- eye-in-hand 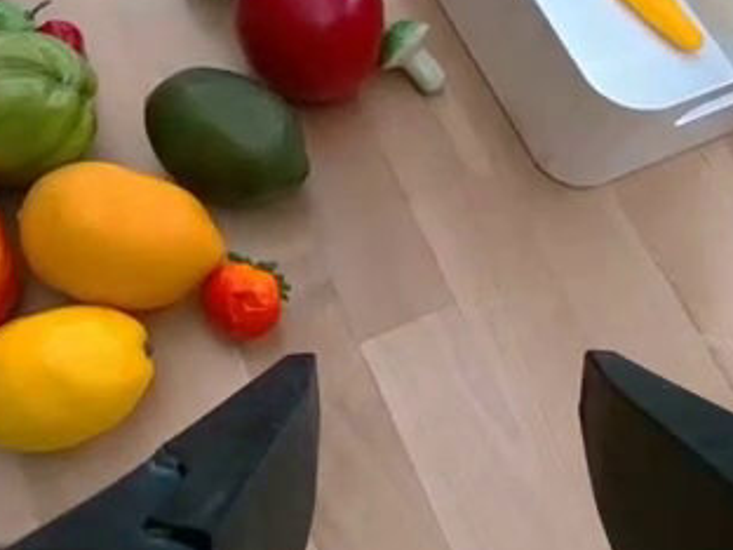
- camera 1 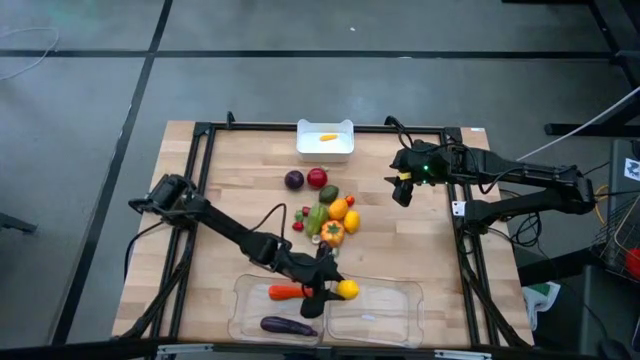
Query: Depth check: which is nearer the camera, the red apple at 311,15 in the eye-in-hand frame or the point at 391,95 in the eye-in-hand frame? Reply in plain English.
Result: Between the red apple at 311,15 in the eye-in-hand frame and the point at 391,95 in the eye-in-hand frame, the one more in the foreground is the red apple at 311,15 in the eye-in-hand frame.
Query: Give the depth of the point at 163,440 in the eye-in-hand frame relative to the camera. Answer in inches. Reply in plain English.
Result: The depth at the point at 163,440 in the eye-in-hand frame is 12.2 inches.
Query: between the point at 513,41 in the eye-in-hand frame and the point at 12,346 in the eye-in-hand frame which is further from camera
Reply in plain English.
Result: Of the pair the point at 513,41 in the eye-in-hand frame and the point at 12,346 in the eye-in-hand frame, the one farther out is the point at 513,41 in the eye-in-hand frame.
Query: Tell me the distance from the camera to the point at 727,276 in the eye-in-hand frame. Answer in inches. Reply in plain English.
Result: Along the camera's viewing axis, the point at 727,276 in the eye-in-hand frame is 13.8 inches out.
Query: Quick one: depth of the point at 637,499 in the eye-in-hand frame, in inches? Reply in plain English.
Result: The point at 637,499 in the eye-in-hand frame lies at roughly 3.5 inches from the camera.
